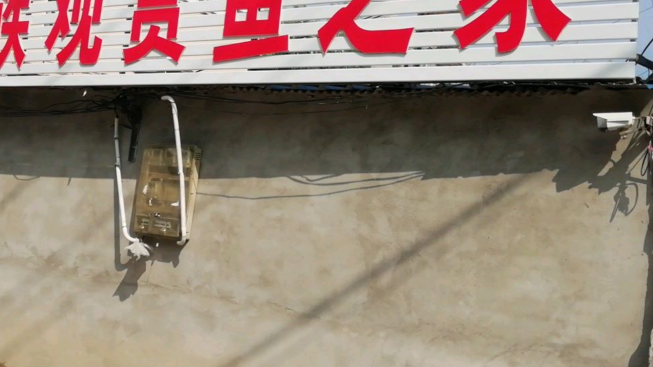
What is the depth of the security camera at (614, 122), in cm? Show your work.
Edge pixels: (595, 121), (636, 120)
Physical size: about 25.5 cm
Apparent size = sqrt((636 - 595)^2 + (121 - 120)^2) = 41 px
Focal length: about 890 px
Depth = focal length * physical size / apparent size = 890 * 25.5 / 41 = 553.5 cm
